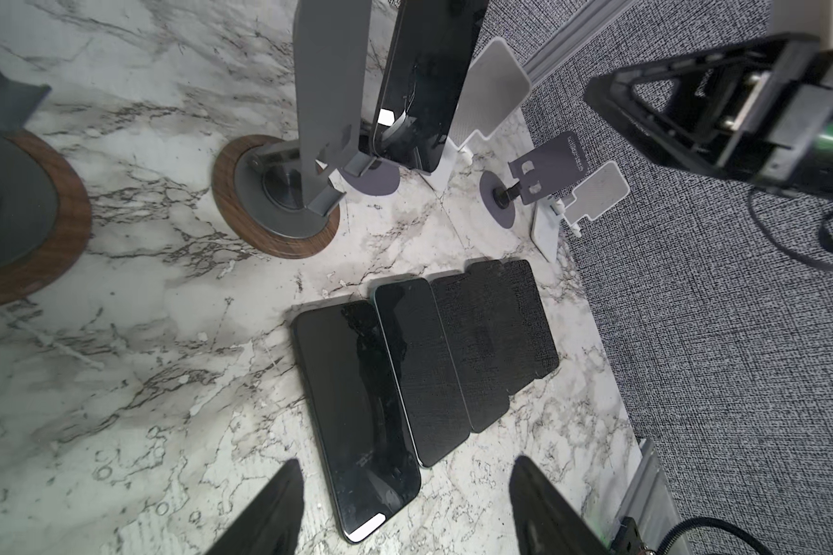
[INFO] the phone seen at x=349, y=382 forward distance from tips along the gripper's pointing direction (cm): 12.1
[INFO] lateral correction for the phone seen at x=349, y=382 (cm; count left as positive): +3.9
